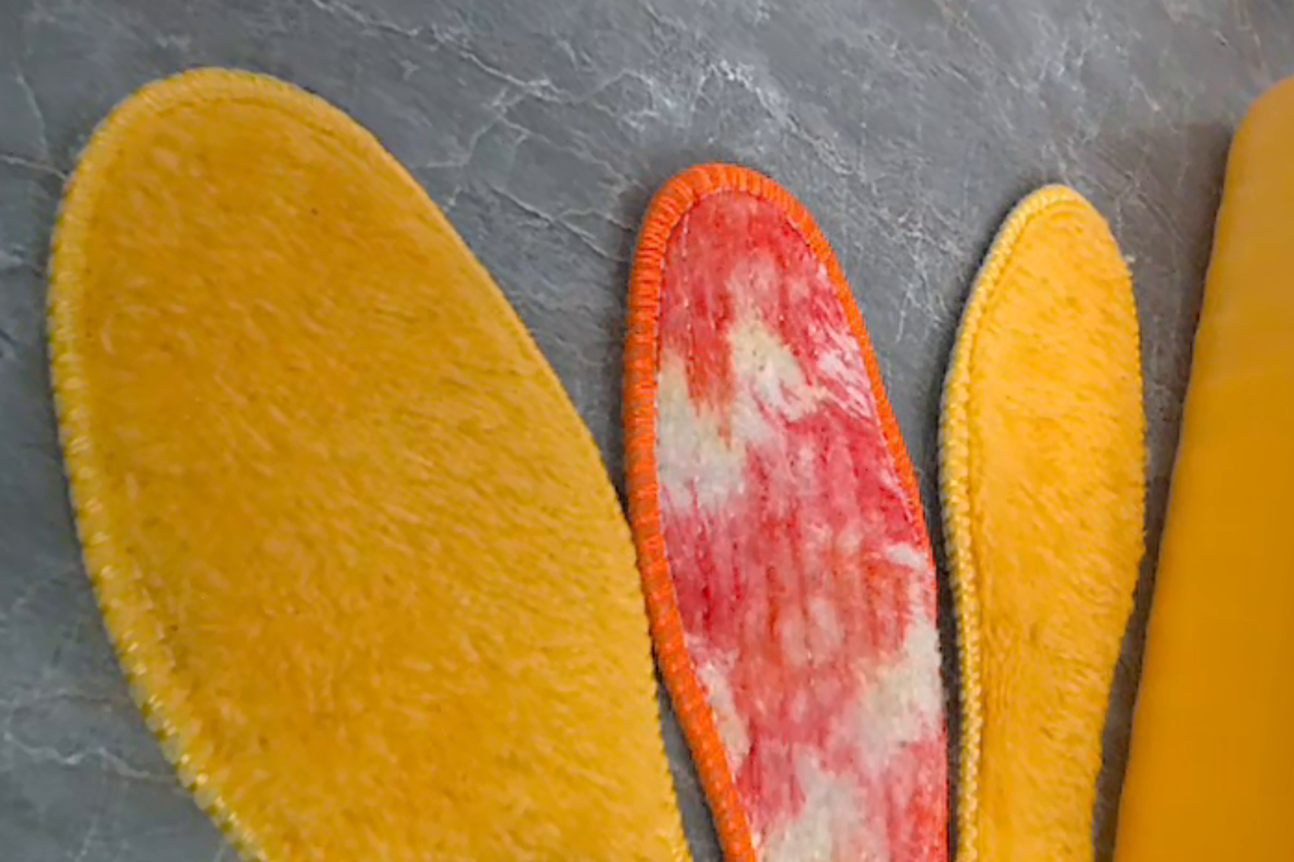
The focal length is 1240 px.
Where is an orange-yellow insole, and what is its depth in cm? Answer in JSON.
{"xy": [351, 523], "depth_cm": 18.9}
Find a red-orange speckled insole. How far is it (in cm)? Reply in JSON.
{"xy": [783, 516], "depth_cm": 24.7}
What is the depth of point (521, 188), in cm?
22.9
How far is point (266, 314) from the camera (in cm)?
18.7
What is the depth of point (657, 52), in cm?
25.5
